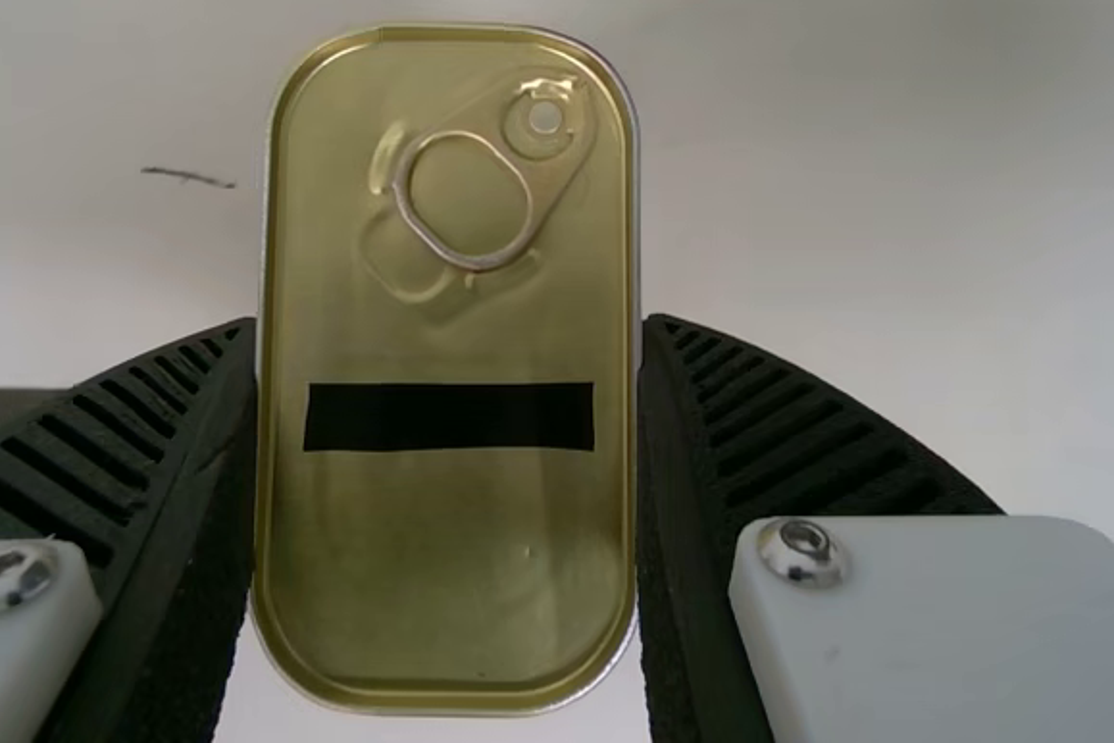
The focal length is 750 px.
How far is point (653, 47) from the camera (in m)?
0.211
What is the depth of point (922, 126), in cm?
22.4
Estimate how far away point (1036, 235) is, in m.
0.229
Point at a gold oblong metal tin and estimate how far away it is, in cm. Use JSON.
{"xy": [441, 578], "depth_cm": 11.2}
